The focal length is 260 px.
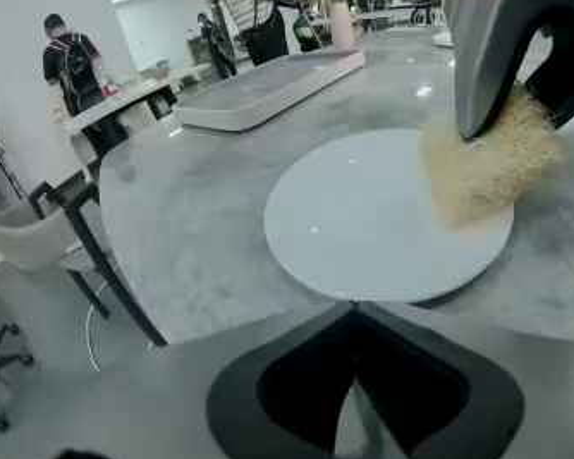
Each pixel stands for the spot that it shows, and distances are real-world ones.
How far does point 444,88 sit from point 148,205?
14.71 inches

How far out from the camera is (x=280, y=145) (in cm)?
26.1

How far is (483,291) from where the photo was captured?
100 millimetres

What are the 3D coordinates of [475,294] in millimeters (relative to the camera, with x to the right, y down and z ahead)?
(84, 34, 101)

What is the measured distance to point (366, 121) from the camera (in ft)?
0.813

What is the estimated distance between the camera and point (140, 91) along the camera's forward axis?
106.7 centimetres

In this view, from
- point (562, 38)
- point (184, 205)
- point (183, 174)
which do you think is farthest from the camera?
point (183, 174)

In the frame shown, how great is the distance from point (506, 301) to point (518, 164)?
0.068 m

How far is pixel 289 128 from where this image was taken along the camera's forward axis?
286 millimetres

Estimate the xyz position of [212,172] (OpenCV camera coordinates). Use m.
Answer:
(-0.077, -0.055, 0.262)

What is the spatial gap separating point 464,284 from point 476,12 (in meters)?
0.134

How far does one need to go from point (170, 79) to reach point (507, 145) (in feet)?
4.763

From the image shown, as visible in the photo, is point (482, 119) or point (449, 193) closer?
point (482, 119)

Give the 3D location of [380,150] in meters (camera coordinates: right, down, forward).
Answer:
(0.073, -0.062, 0.190)

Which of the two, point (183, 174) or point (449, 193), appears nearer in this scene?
point (449, 193)

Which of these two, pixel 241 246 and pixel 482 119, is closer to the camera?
pixel 482 119

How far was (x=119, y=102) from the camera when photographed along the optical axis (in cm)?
98.9

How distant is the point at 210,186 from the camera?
243 millimetres

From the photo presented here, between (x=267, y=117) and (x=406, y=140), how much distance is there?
7.67 inches

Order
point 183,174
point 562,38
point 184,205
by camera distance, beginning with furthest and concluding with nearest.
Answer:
point 183,174 → point 184,205 → point 562,38

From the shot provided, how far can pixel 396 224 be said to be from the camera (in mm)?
140

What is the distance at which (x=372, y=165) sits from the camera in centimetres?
18.2

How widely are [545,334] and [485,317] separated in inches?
1.11
